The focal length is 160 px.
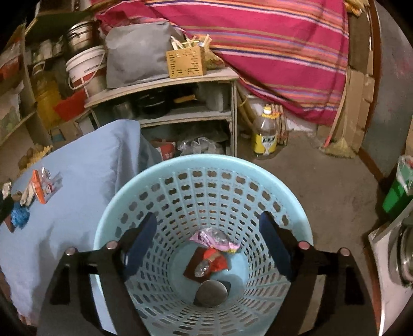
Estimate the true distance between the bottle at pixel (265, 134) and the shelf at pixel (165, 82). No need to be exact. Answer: 638 millimeters.
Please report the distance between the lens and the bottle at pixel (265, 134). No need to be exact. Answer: 898 millimeters.
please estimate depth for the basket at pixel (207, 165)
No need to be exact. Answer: 246 millimeters.
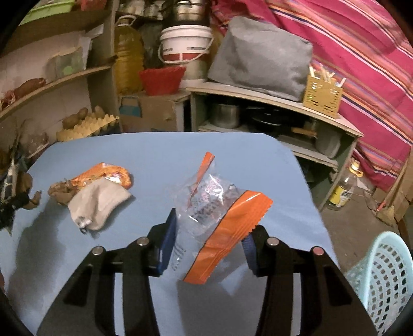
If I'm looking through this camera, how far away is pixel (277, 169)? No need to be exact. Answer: 273 millimeters.
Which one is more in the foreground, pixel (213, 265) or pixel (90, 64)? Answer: Pixel (213, 265).
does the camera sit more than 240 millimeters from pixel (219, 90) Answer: Yes.
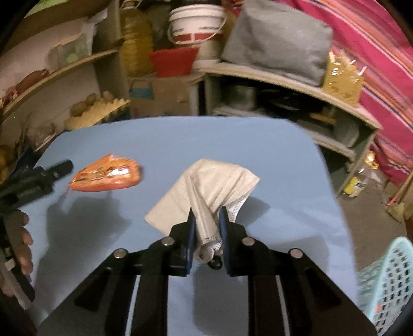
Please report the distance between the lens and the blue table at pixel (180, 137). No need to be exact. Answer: 287 millimeters.
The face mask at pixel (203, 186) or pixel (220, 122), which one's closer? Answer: The face mask at pixel (203, 186).
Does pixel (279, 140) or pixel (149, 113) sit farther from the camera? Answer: Pixel (149, 113).
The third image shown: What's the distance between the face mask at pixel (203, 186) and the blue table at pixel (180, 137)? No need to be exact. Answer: 183 millimeters.
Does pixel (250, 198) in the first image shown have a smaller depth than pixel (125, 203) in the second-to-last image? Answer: No.
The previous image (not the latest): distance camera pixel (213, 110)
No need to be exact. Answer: 747 millimeters.
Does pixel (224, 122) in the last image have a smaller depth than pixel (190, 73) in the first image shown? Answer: Yes.
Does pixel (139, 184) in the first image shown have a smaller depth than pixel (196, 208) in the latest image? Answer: No.
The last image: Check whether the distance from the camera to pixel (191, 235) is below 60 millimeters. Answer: No.
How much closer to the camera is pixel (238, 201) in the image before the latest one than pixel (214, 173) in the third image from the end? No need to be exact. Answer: 167 millimeters.
